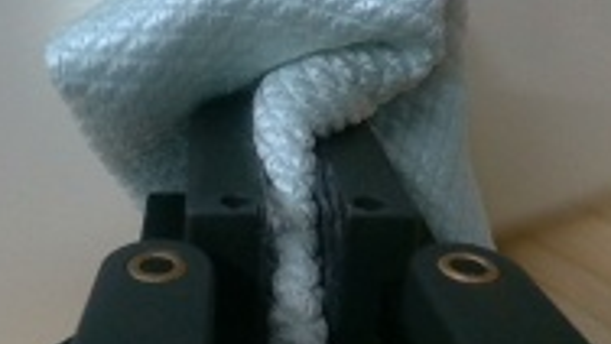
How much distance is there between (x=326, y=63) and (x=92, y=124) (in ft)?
0.103

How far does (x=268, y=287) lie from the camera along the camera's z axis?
0.083 m

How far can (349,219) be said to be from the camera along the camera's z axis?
0.253 feet

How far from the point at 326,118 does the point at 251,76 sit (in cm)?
1.2

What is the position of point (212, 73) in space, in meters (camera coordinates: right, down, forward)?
(-0.012, -0.013, 0.091)

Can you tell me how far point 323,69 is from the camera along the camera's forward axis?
0.303 feet

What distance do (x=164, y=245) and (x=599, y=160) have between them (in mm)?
128

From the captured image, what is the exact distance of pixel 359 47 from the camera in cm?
9.5

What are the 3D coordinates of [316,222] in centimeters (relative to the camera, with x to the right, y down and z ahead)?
(0.1, 0.6, 8.7)

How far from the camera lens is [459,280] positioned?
0.238ft

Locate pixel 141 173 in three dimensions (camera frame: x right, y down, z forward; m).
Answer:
(-0.023, 0.000, 0.097)

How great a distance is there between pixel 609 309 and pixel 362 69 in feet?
0.331

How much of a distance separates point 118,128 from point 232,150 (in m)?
0.016

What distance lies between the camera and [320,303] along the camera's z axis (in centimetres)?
8.3

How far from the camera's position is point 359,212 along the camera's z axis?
77 millimetres

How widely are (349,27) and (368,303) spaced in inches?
1.35

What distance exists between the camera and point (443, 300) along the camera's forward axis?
0.070 metres

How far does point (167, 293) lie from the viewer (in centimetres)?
6.7
